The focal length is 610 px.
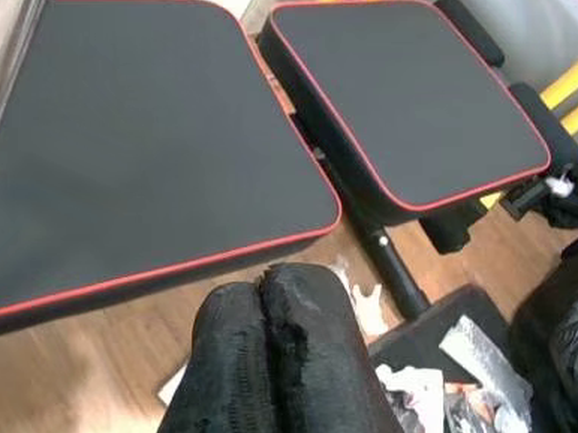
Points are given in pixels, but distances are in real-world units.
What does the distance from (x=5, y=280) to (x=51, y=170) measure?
0.279 feet

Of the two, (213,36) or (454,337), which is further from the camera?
(454,337)

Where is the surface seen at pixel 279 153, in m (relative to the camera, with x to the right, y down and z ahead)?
(-0.009, -0.052, 0.497)

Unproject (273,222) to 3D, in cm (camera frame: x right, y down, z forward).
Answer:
(-1.2, 0.4, 44.9)

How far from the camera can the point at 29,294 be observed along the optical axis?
330 mm

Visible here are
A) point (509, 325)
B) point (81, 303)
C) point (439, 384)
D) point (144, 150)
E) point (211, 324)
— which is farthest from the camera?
point (509, 325)

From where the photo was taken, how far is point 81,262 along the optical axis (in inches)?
14.00

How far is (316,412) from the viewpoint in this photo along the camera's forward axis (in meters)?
0.07

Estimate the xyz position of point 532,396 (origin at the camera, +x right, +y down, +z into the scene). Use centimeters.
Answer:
(41.4, 30.7, 108.7)

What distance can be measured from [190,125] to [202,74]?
0.208 feet

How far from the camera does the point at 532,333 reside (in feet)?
3.62

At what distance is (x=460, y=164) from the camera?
1.980 feet

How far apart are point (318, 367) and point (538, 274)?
135.6 cm

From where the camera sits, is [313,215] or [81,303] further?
[313,215]

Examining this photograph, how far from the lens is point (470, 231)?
4.240 ft

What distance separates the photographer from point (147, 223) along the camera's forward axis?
0.39m

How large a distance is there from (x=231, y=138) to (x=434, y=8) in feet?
1.42

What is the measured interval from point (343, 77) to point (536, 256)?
916 millimetres

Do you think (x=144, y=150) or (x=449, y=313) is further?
(x=449, y=313)

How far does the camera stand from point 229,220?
16.85 inches

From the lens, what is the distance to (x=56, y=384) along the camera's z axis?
0.73 meters

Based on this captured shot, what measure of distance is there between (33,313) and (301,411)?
1.001 feet

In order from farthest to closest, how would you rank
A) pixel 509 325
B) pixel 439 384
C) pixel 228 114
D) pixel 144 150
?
pixel 509 325
pixel 439 384
pixel 228 114
pixel 144 150
